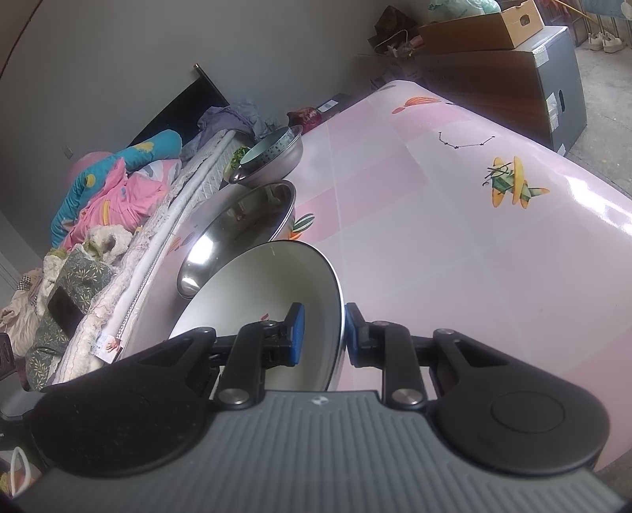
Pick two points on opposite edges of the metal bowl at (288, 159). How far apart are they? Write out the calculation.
Real size ~ 12.9 cm
Edge pixels: (243, 185), (302, 141)
Size in the image = sqrt((302 - 243)**2 + (185 - 141)**2) = 74 px
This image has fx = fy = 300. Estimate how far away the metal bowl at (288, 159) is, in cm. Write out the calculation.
Distance = focal length * real size / size in the image = 300 * 12.9 / 74 = 52.3 cm
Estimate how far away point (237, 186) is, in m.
0.653
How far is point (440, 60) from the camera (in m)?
0.880
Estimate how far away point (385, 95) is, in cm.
54.8
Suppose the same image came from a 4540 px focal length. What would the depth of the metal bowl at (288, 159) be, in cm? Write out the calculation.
Distance = focal length * real size / size in the image = 4540 * 12.9 / 74 = 791.4 cm
